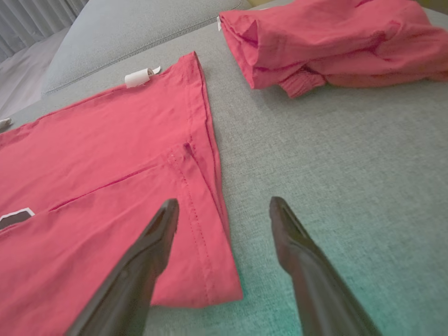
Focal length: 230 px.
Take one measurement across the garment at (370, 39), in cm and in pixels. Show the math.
Real size ≈ 14.5 cm
Endpoints: (233, 55), (446, 31)
Size in pixels = √((446 − 233)² + (55 − 31)²) = 214 px
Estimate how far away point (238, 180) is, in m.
0.150
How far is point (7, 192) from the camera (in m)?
0.195
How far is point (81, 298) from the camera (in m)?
0.124
